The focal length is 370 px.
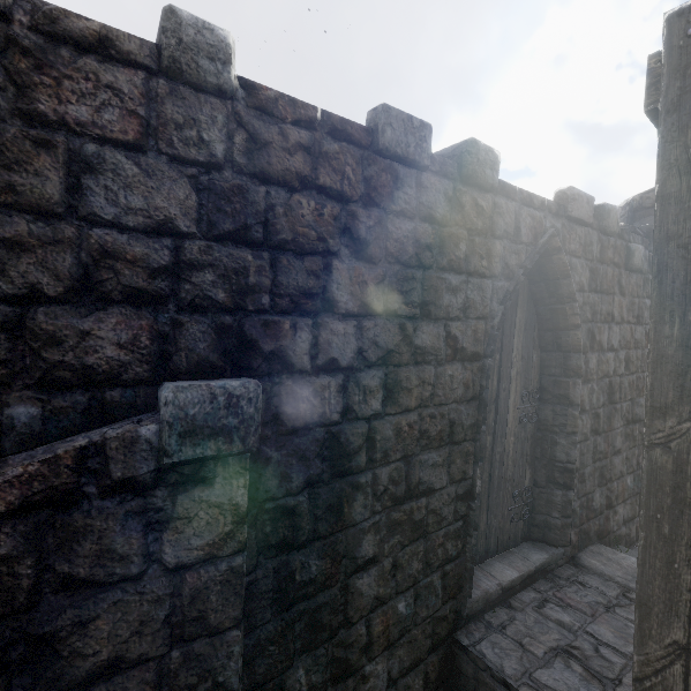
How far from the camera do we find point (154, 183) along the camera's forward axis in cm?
199

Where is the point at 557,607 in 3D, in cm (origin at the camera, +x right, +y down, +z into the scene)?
(247, 303, 427)

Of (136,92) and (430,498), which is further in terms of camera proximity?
(430,498)

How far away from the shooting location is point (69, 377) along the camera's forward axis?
1.85 meters

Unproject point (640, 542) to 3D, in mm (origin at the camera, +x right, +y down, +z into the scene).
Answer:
(1055, 703, 1310)

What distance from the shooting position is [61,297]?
5.96 ft

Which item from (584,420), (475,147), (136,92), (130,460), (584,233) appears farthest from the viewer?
(584,420)

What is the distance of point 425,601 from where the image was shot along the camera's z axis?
356cm

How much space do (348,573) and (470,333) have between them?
2.37 metres

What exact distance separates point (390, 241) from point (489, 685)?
4240mm

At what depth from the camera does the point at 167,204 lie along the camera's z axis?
2028mm

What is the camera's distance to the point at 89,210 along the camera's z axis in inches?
73.1

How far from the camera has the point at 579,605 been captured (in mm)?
4303

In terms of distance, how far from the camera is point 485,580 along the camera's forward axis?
4.35 metres

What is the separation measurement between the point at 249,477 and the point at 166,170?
73.2 inches

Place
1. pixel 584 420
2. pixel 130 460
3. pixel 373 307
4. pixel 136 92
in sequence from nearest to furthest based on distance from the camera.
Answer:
pixel 130 460 < pixel 136 92 < pixel 373 307 < pixel 584 420

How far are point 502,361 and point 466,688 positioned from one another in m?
3.42

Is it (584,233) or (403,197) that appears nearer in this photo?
(403,197)

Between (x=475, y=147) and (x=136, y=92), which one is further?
(x=475, y=147)

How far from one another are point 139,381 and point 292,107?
1935mm

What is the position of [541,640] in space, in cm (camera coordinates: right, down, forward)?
(203, 305, 381)

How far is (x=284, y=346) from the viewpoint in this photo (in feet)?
8.10

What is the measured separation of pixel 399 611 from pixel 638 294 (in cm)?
603
